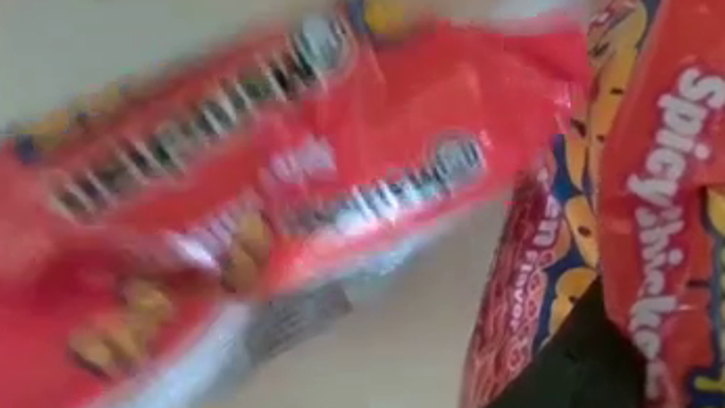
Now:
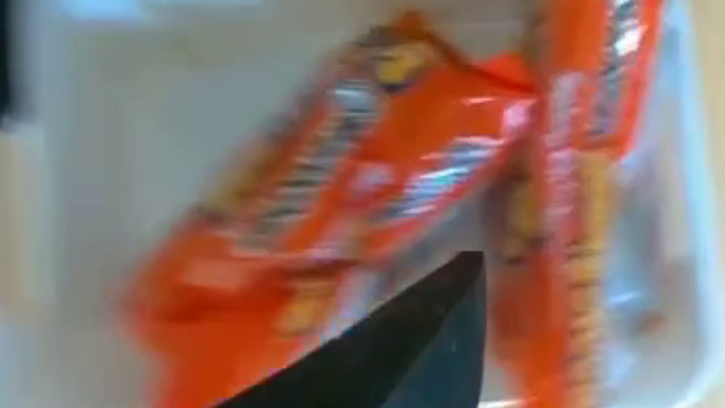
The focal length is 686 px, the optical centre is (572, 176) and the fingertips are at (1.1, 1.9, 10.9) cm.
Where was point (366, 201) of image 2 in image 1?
[284, 192]
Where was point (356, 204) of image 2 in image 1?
[268, 192]
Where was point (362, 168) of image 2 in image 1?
[294, 140]
